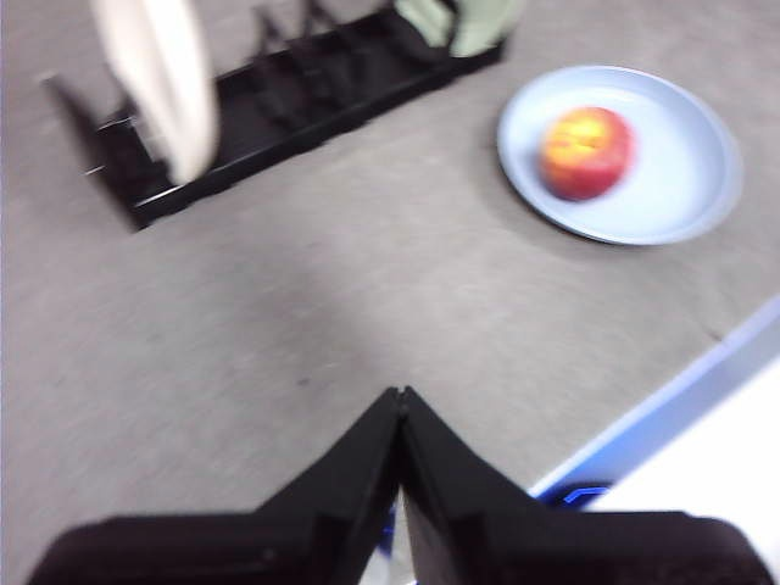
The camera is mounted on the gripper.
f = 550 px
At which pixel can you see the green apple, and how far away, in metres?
Can't see any green apple
